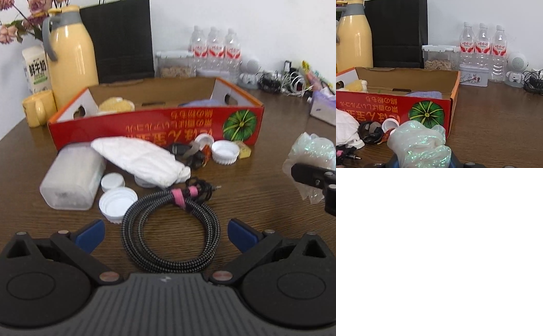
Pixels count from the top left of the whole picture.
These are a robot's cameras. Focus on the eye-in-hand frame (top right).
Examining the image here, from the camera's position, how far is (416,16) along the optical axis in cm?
61.8

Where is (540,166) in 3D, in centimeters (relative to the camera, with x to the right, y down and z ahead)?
(15.9, 11.8, 22.3)

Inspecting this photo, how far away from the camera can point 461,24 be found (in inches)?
27.97

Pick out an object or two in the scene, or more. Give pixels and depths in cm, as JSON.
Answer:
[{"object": "dark brown wooden table", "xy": [509, 132], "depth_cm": 32.1}, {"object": "iridescent bag", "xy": [422, 156], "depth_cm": 10.8}]

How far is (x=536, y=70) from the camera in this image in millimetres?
651

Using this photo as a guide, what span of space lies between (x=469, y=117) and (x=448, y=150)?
0.274 metres

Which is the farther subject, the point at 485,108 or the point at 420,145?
the point at 485,108

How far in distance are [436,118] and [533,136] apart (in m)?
0.195

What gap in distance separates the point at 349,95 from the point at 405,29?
41.5cm

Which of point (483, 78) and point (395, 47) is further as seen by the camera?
point (395, 47)

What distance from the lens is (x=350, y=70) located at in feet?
1.664

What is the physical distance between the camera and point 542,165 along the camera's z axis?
0.743ft

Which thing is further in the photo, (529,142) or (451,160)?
(529,142)

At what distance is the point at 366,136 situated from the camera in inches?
10.27

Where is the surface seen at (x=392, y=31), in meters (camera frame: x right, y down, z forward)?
(-0.176, -0.208, 0.661)

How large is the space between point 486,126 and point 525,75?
0.424 meters

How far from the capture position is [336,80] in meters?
0.435

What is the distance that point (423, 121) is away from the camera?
0.289 metres
